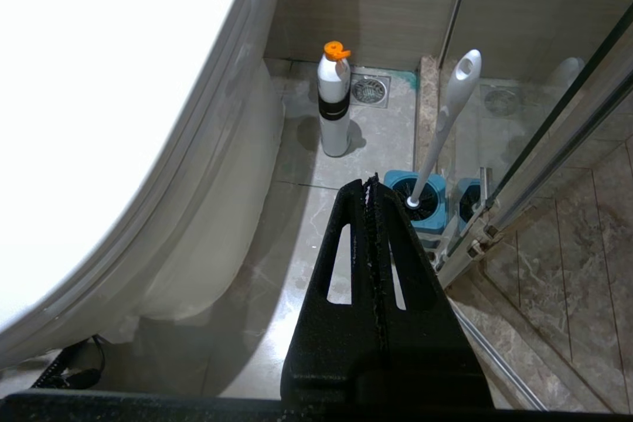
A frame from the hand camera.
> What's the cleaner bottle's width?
5.6 centimeters.
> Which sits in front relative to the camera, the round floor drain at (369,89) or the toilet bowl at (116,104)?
The toilet bowl.
